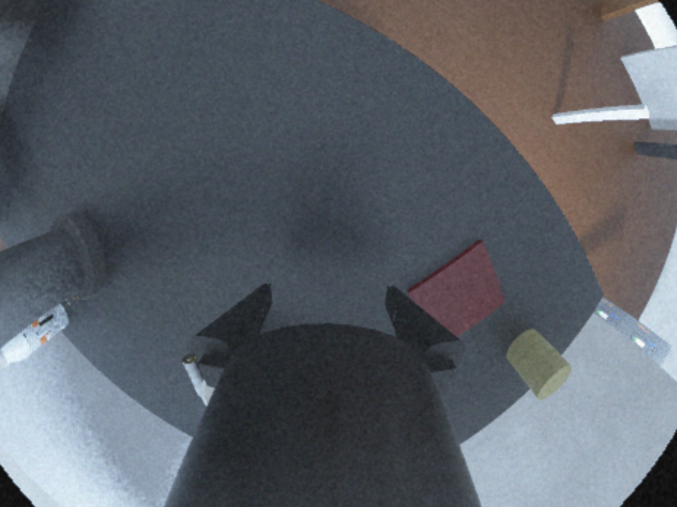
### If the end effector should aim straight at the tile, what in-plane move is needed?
9.6cm right and 1.6cm down

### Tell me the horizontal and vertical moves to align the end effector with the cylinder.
18.3cm right and 8.1cm down

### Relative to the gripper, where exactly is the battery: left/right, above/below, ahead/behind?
12.2cm left, 10.3cm down and 2.0cm forward

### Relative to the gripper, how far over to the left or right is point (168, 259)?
12.4cm left

